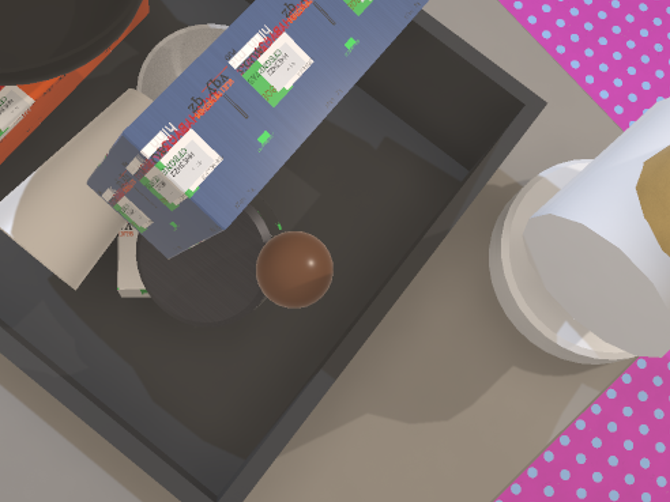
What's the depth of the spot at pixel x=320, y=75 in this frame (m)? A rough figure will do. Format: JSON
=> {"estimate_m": 0.41}
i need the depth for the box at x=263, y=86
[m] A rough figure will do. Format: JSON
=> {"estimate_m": 0.39}
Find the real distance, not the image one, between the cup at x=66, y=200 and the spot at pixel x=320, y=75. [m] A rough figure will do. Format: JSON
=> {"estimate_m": 0.17}
